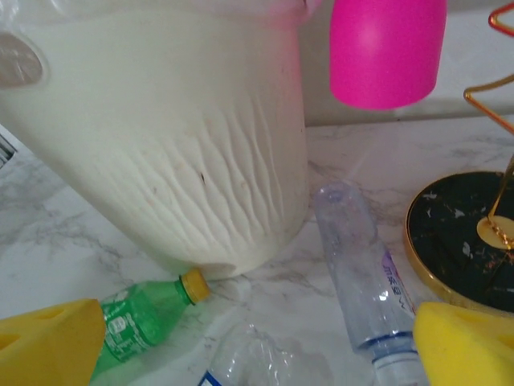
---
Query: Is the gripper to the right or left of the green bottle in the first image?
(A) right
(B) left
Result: (A)
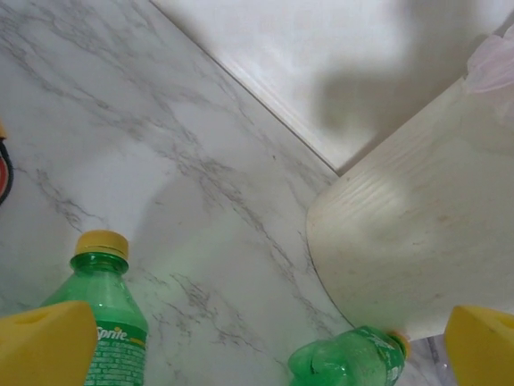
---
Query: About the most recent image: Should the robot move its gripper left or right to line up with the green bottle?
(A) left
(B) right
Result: (B)
